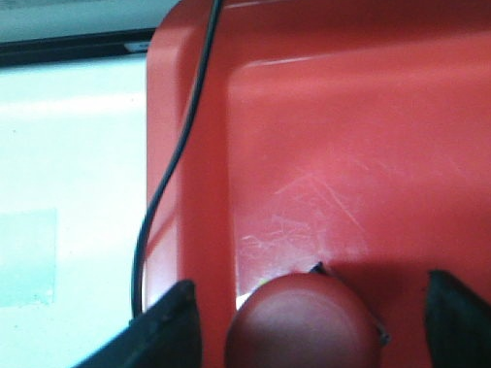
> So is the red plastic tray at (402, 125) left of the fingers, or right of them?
That's right.
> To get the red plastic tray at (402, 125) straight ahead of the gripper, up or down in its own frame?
It's up in the gripper's frame.
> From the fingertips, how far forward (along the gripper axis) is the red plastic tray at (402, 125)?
9.9 centimetres in the pointing direction.
